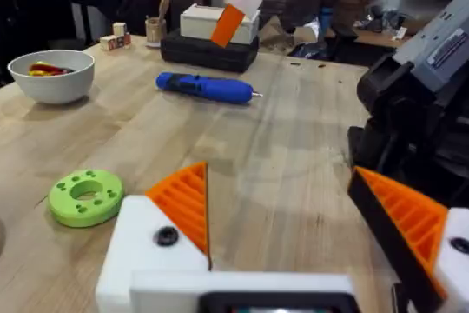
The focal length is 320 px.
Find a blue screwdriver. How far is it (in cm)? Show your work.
Pixel: (220, 89)
Edges: (156, 80), (261, 95)
Apparent size = √((261 − 156)² + (95 − 80)²) = 106 px
True size ≈ 22.6 cm
Depth = focal length × true size ÷ apparent size = 320 × 22.6 ÷ 106 = 68.2 cm
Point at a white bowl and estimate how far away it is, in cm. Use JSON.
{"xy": [57, 89], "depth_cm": 56.3}
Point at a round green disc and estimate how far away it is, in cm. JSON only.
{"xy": [84, 196], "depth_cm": 40.3}
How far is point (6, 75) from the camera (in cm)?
266.4
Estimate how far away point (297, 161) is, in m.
0.493
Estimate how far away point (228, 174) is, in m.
0.458
